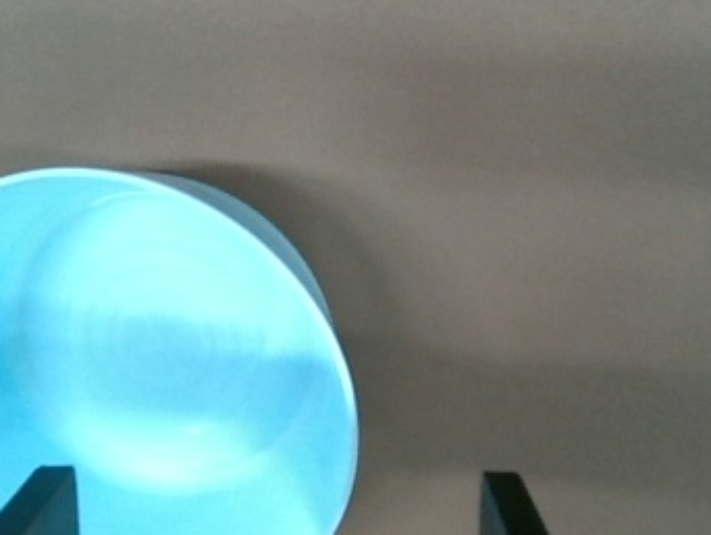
Question: The light blue bowl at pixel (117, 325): still ahead of the fingertips after they advance 10 cm in the direction they face? Format: JSON
Answer: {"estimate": false}

Question: does the gripper's pointing line pass within 3.7 cm of the light blue bowl
Format: JSON
Answer: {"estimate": false}

